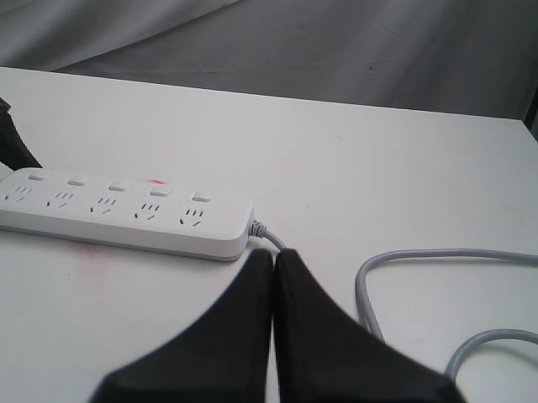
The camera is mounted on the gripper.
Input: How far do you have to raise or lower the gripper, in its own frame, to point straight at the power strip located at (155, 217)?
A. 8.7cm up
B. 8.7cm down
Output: B. 8.7cm down
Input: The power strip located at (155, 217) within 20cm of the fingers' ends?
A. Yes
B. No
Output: B. No
